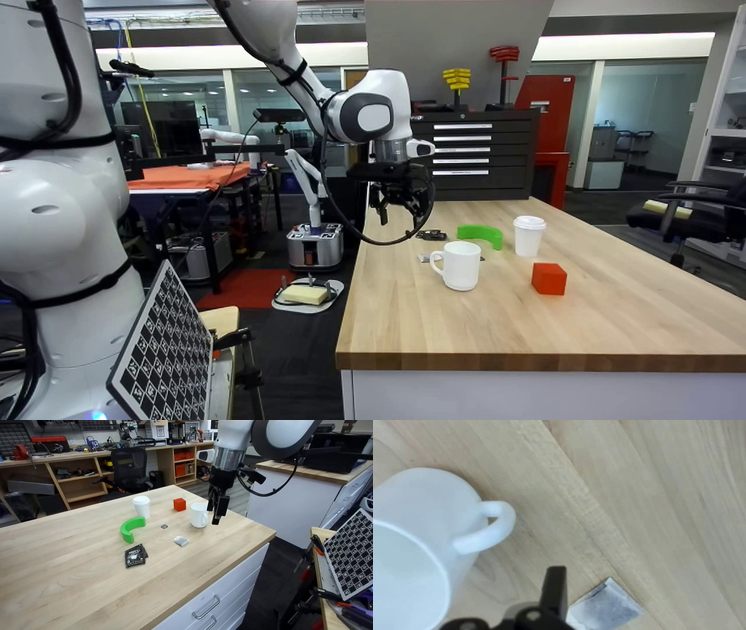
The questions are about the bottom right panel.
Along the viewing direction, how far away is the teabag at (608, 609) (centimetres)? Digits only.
29.8
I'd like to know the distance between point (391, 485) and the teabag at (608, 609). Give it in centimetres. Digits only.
17.8
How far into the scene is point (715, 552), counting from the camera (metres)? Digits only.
0.278
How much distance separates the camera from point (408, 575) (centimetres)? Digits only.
25.8
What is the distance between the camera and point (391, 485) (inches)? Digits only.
9.1
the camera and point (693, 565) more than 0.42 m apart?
no
